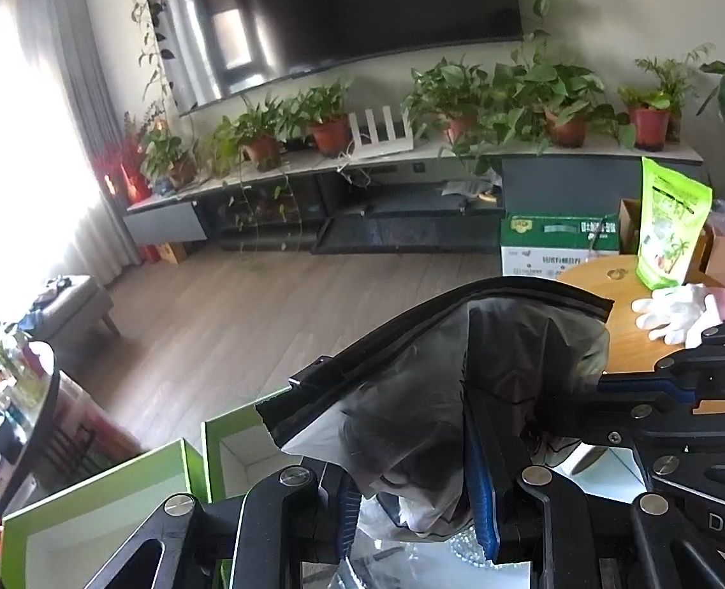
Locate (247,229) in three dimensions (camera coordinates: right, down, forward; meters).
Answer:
(-0.547, -0.302, 1.789)

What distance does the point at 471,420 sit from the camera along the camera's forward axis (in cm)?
9.8

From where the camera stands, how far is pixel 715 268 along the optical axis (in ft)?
2.695

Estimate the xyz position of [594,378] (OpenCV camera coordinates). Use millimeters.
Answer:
(83, 31, 122)

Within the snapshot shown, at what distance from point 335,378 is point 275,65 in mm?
1665

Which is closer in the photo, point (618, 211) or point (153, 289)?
point (618, 211)

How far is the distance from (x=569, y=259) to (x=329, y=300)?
820 mm

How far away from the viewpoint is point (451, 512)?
4.20 inches

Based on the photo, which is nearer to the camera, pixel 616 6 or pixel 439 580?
pixel 439 580

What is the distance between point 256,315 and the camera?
1.469 metres

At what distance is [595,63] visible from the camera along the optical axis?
3.219 feet

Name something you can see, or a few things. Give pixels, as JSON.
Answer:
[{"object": "green box", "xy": [94, 502]}]

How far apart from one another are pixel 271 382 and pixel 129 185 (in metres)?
1.563

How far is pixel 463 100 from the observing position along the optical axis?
3.561ft

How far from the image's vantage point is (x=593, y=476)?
219 millimetres

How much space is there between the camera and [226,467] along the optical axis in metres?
0.270

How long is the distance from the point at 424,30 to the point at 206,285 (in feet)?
4.697

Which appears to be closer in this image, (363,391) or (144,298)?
(363,391)
